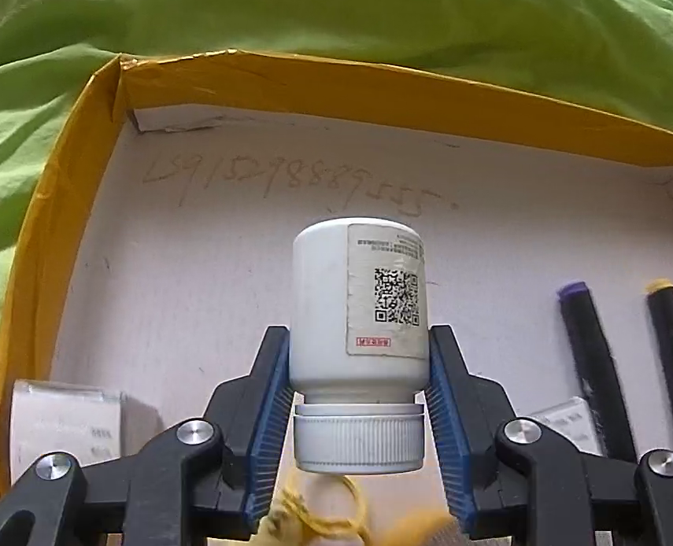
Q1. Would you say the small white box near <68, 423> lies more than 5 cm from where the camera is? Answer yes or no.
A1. yes

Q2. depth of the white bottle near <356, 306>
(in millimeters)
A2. 101 mm

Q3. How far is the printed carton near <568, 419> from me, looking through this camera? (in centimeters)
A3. 14.2 cm

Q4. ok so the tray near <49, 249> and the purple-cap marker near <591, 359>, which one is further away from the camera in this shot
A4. the purple-cap marker

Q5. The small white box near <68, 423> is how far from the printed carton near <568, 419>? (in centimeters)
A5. 14.8 cm

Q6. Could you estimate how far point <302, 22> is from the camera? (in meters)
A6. 0.232 m

